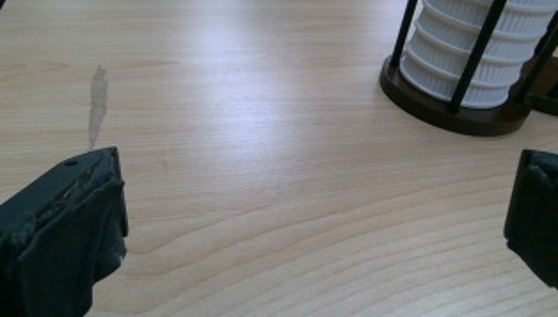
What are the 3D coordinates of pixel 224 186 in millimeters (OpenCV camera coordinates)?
(-26, 13, 187)

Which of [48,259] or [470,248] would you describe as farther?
[470,248]

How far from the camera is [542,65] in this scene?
0.259 m

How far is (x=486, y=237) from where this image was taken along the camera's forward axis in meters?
0.184

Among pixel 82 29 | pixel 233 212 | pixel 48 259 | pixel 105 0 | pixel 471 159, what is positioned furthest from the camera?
pixel 105 0

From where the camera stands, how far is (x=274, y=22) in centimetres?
36.5

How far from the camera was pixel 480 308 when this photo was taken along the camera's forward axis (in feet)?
0.504

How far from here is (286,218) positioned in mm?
177

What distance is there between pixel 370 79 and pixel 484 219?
5.65 inches

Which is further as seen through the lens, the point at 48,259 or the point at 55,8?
the point at 55,8

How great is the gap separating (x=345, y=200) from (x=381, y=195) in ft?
0.067

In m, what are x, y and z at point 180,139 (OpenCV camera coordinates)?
(-0.054, -0.010, 0.210)

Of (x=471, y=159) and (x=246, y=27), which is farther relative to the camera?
(x=246, y=27)

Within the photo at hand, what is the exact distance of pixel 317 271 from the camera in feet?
0.516

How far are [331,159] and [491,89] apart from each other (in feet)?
0.411

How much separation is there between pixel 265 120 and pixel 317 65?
9.4cm

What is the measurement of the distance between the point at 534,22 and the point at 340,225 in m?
0.170

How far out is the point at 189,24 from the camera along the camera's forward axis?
0.335 m

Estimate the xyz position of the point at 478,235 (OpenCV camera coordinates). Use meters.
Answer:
(0.096, 0.037, 0.185)

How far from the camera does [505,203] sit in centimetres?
20.5

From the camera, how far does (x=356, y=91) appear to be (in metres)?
0.279

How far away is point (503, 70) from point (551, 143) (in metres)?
0.064

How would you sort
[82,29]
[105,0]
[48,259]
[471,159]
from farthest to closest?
[105,0]
[82,29]
[471,159]
[48,259]
